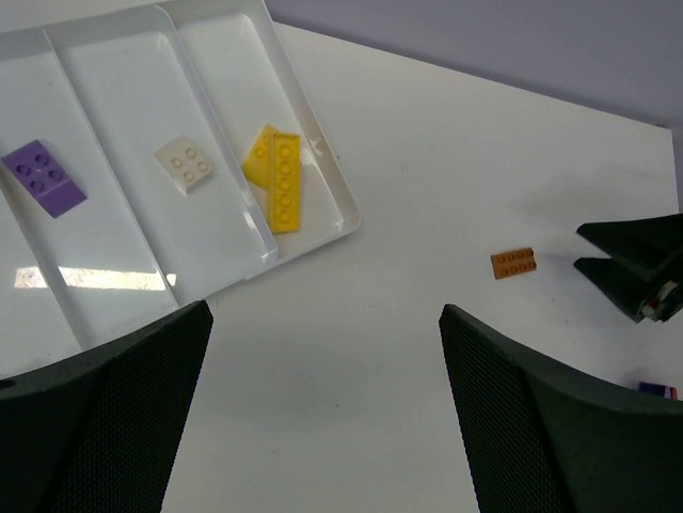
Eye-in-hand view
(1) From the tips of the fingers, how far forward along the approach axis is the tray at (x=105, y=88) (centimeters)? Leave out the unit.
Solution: 28.3
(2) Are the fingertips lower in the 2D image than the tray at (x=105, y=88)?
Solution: yes
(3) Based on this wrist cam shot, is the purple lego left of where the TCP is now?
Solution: yes
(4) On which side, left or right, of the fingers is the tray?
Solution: left
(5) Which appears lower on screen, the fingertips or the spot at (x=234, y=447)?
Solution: the spot at (x=234, y=447)
